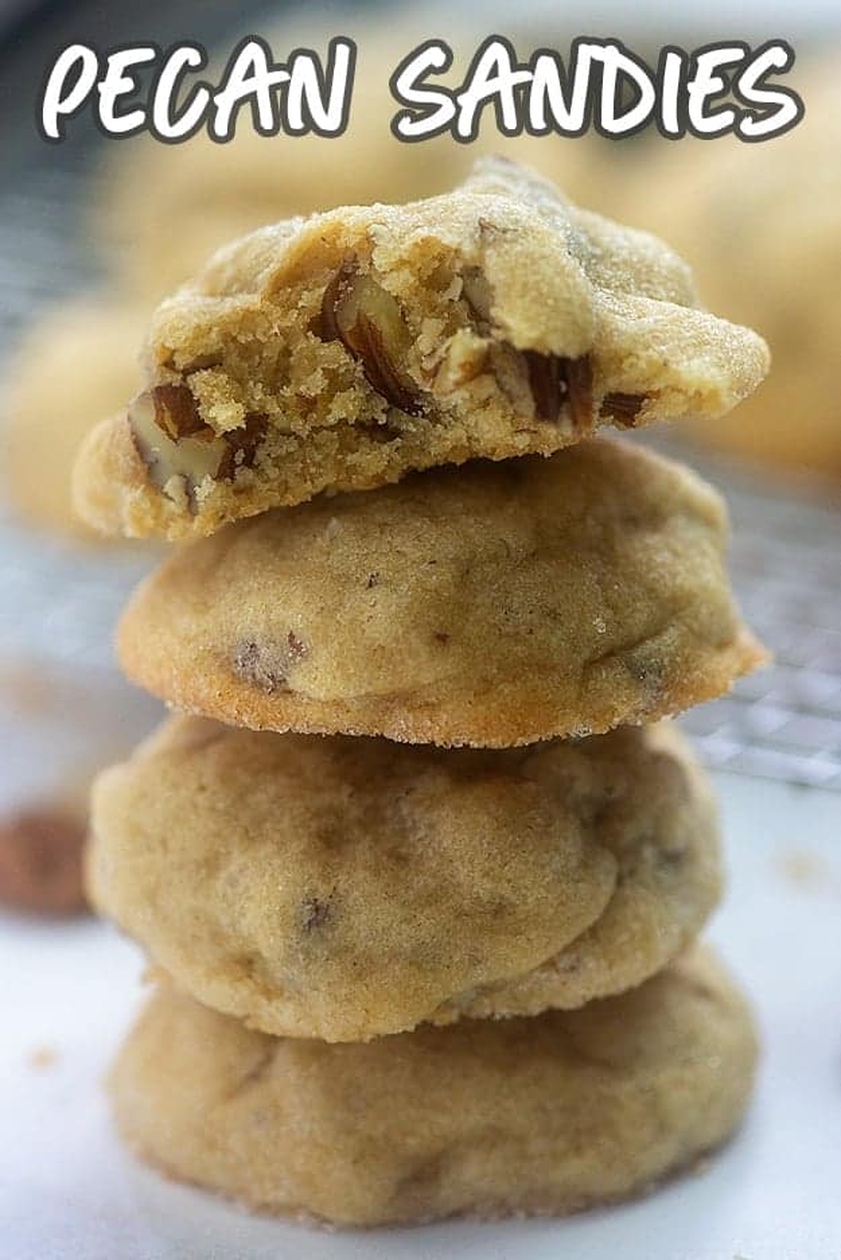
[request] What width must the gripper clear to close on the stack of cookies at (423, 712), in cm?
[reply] Probably around 5.8cm.
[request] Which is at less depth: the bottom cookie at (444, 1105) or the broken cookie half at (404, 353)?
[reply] The broken cookie half is closer to the camera.
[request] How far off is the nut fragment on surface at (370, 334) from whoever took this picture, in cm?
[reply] It's 18.0cm away.
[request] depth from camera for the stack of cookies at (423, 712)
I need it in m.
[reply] Close to 0.188m.
